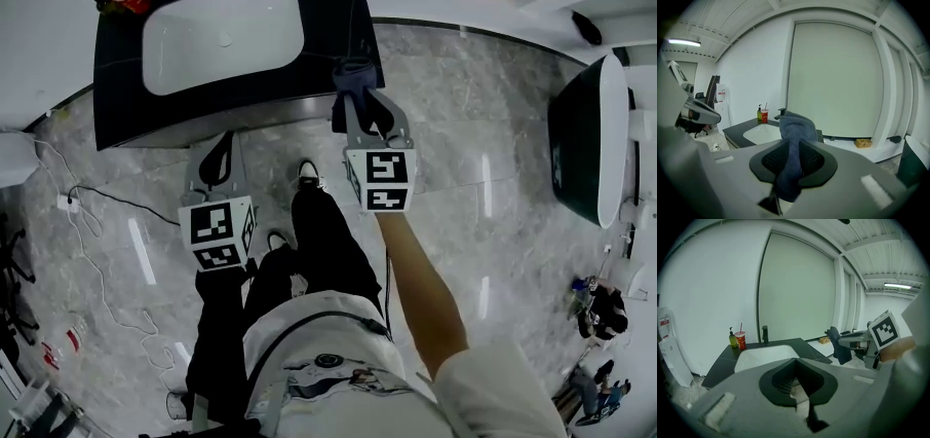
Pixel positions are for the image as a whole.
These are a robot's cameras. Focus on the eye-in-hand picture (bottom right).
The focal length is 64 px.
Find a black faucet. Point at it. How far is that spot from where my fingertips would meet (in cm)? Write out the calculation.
Where the fingertips would meet: at (798, 357), depth ≈ 11.0 cm
Black faucet: at (764, 334), depth ≈ 52.5 cm
Ahead = object depth − fingertip depth = 52.5 − 11.0 = 41.5 cm
Right of the fingertips ≈ -26.8 cm
Down from the fingertips ≈ 1.2 cm
Total distance = √(ahead² + right² + down²) = √(41.5² + (-26.8)² + 1.2²) = 49.4 cm
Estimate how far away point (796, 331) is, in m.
1.020
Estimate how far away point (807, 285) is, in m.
0.903
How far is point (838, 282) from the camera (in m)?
1.101
